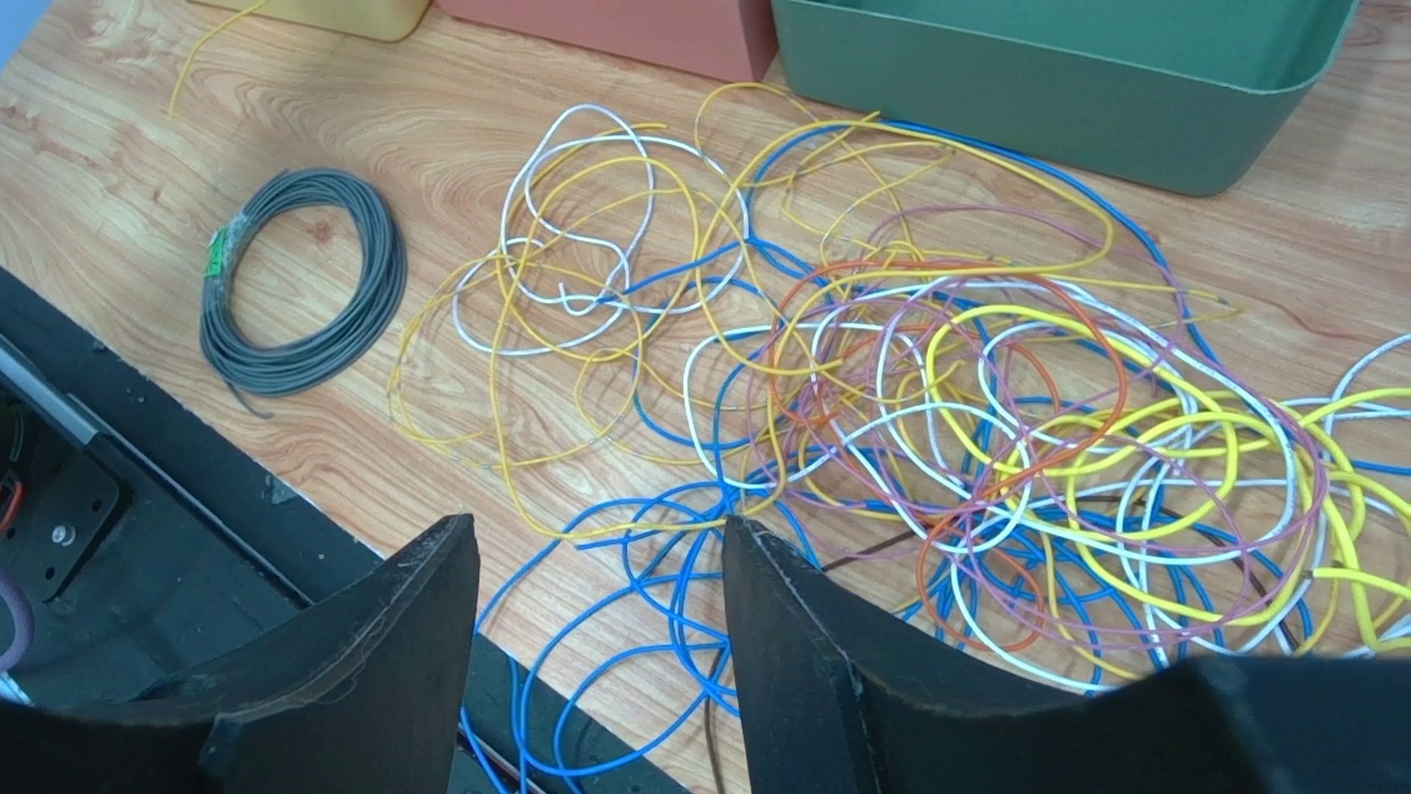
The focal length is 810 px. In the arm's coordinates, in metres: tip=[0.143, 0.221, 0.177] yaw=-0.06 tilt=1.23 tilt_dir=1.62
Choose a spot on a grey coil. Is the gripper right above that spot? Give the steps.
Grey coil: at (301, 283)
Where the gripper would land: (735, 632)
Offset right in the image ≈ -0.212 m
Offset up in the image ≈ 0.185 m
Image right, in the arm's axes = (cos(yaw), sin(yaw)) = (cos(-0.06), sin(-0.06)) = (0.998, -0.060)
Image up, in the arm's axes = (-sin(yaw), cos(yaw)) = (0.060, 0.998)
Move = offset right · image right + offset up · image up = -0.212 · (0.998, -0.060) + 0.185 · (0.060, 0.998) = (-0.200, 0.197) m
Goal = tip + move = (0.143, 0.221) + (-0.200, 0.197) = (-0.057, 0.418) m
Distance to move = √((-0.200)² + 0.197²) = 0.281 m
Lined up (within 0.02 m)? 0.281 ≥ 0.02, so no
